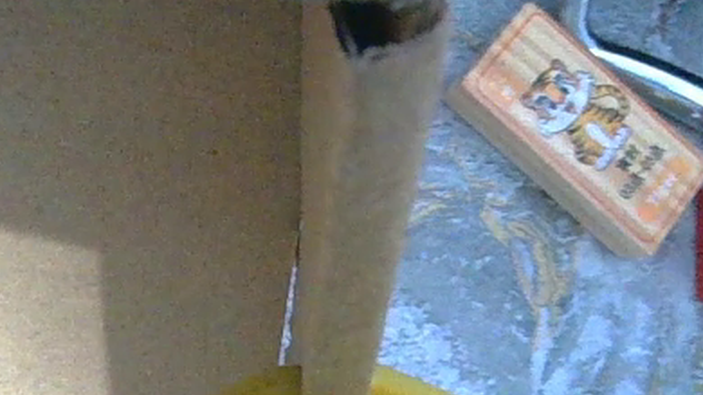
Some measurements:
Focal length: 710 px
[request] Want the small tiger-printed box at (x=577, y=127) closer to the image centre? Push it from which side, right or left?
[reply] right
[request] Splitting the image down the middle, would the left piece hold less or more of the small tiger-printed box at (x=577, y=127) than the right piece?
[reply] less
